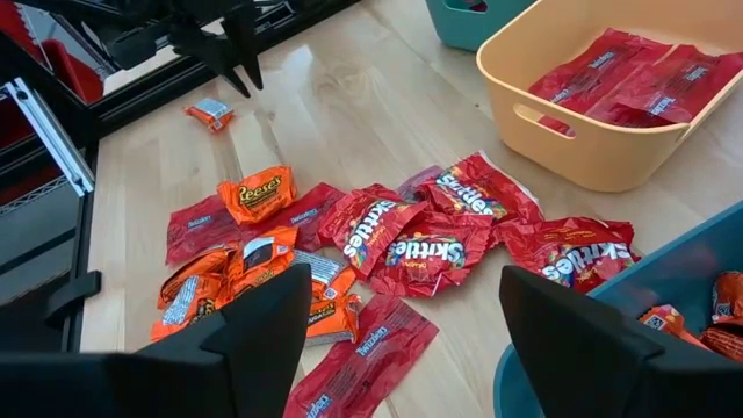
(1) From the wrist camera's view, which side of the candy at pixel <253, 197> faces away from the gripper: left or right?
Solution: left
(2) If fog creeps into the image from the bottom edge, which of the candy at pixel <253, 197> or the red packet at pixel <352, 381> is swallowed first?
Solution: the red packet
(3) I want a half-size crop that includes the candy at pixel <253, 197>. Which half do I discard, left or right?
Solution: right
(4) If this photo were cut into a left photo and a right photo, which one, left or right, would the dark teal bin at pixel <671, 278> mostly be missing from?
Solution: left
